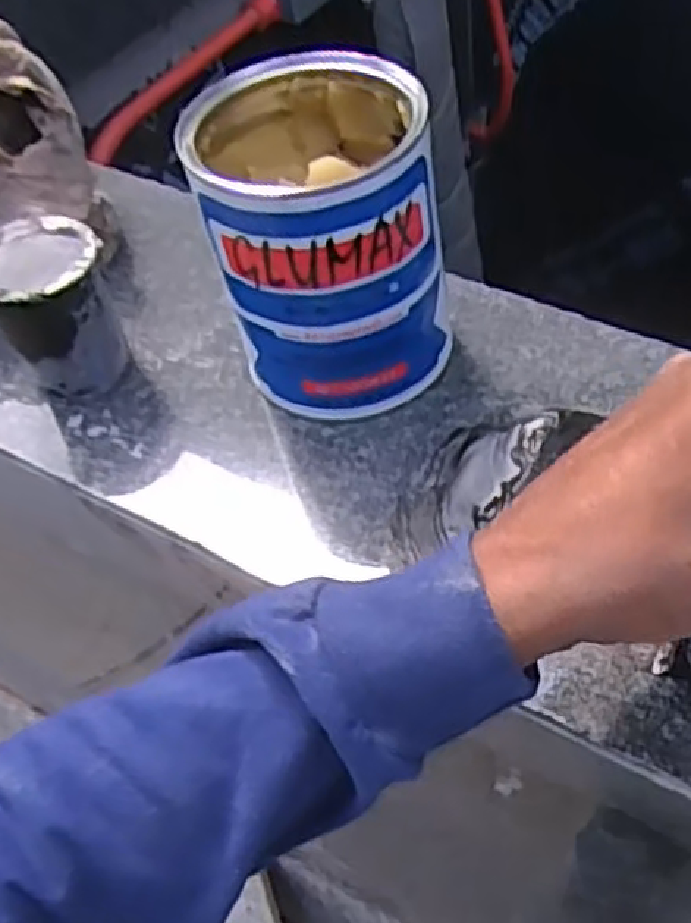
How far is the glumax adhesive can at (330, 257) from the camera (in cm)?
42.6
